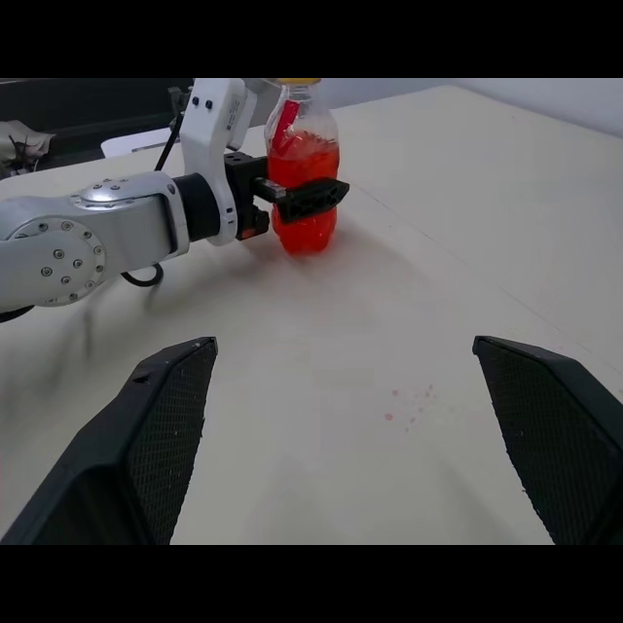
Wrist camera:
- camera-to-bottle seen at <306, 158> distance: 29.8 cm
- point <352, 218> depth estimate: 41.6 cm
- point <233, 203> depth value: 28.2 cm
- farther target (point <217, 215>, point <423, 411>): point <217, 215>
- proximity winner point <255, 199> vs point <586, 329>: point <586, 329>
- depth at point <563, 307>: 30.6 cm
